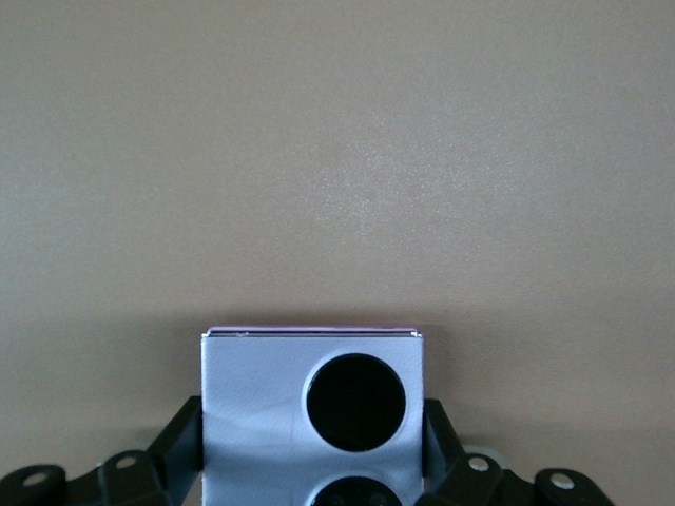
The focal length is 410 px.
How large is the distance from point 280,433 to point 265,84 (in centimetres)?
12.2

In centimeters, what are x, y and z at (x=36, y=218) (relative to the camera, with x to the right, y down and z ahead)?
(-11.4, -1.5, 15.2)

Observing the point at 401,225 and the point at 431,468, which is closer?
the point at 431,468

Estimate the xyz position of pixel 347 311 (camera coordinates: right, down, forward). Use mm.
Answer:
(2, 20, 149)

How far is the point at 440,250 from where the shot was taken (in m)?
0.148

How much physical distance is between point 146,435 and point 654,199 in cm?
20.4

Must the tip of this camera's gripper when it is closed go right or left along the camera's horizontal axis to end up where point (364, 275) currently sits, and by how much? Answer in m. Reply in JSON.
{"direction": "right", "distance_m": 0.019}

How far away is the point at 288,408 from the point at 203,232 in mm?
70

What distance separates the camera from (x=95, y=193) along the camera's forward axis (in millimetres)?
152

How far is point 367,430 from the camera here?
128 millimetres

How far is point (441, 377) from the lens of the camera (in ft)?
0.483

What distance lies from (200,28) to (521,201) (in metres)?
0.134

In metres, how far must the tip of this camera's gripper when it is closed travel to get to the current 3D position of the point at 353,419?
0.041

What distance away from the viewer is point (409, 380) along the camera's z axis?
130mm

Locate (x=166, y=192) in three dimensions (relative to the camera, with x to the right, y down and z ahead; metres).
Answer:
(-0.065, -0.024, 0.151)

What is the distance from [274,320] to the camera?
0.490 ft

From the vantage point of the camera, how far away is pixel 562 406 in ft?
0.478

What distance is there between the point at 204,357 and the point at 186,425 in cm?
2.3

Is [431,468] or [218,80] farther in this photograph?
[218,80]

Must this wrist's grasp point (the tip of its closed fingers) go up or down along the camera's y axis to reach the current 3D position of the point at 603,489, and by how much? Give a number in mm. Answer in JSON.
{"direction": "down", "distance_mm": 21}

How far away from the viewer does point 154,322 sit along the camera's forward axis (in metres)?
0.151

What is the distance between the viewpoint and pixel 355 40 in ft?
0.489

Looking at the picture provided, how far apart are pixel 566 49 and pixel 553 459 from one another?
5.83 inches

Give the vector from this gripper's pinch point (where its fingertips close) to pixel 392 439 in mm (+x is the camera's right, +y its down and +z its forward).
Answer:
(27, -5, -35)
